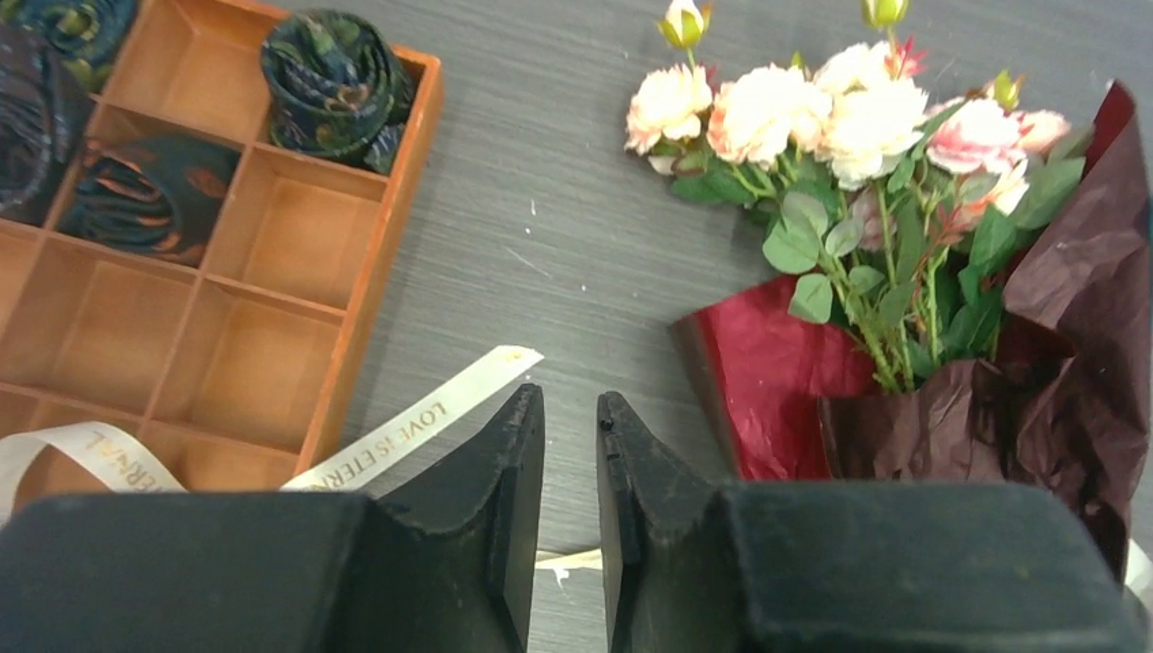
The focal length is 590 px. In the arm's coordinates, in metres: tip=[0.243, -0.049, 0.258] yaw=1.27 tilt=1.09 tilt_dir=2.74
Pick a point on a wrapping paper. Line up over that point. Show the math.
Wrapping paper: at (1031, 418)
Spot straight below the gripper: (503, 435)
Offset right in the picture ≈ 0.325 m
Offset up in the picture ≈ 0.008 m
Picture right, in the arm's axes = (cos(yaw), sin(yaw)) = (cos(1.27), sin(1.27)) = (0.296, 0.955)
Picture up, in the arm's axes = (-sin(yaw), cos(yaw)) = (-0.955, 0.296)
Move = offset right × picture right + offset up × picture up = 0.325 × (0.296, 0.955) + 0.008 × (-0.955, 0.296) = (0.089, 0.313) m
Target = tip + move = (0.243, -0.049) + (0.089, 0.313) = (0.332, 0.264) m
Length of the move = √(0.089² + 0.313²) = 0.325 m
Lined up already (within 0.02 m)? 0.325 ≥ 0.02, so no
